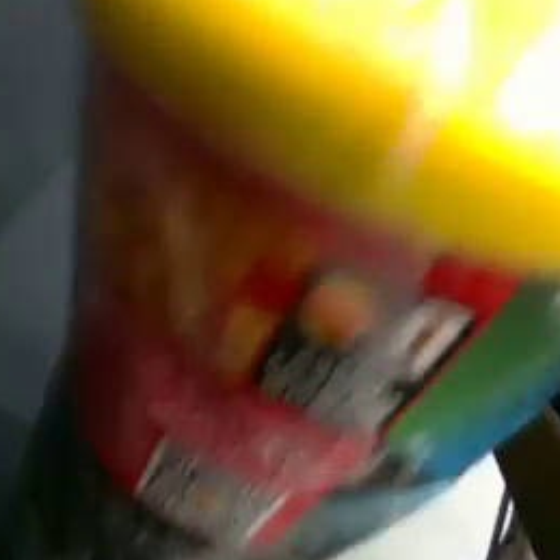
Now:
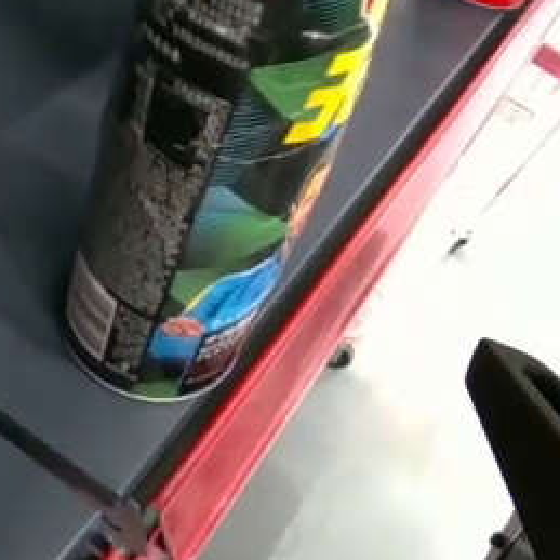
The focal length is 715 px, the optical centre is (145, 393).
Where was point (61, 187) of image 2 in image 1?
out of view
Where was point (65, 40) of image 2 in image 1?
out of view
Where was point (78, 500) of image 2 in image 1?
out of view
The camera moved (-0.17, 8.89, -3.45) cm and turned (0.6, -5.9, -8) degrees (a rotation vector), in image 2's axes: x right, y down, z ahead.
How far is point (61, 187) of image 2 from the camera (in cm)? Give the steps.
In image 1: out of view, so can't triangulate
Depth by eye ≈ 29.2 cm
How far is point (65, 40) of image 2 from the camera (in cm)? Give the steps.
In image 1: out of view, so can't triangulate
Depth by eye ≈ 34.1 cm
